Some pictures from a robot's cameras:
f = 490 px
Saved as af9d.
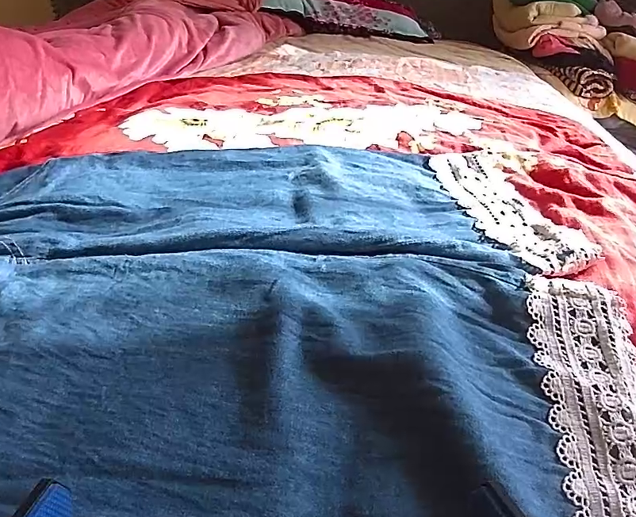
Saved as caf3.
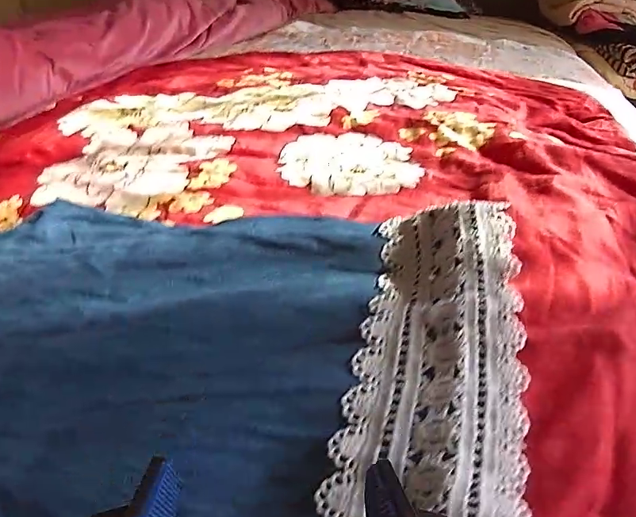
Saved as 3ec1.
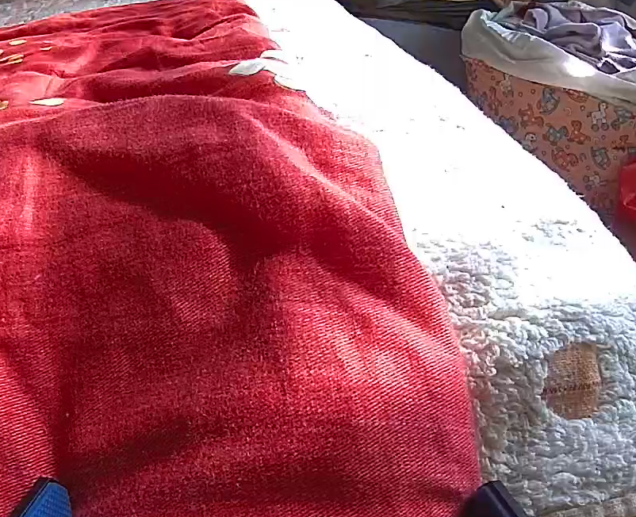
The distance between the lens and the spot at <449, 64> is 1314 millimetres.
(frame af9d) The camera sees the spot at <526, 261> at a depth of 298 millimetres.
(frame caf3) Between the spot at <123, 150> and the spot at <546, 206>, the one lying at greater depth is the spot at <123, 150>.
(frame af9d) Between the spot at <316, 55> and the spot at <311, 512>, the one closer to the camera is the spot at <311, 512>.
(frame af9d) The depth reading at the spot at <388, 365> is 207 millimetres.
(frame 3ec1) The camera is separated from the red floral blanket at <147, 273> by 113 millimetres.
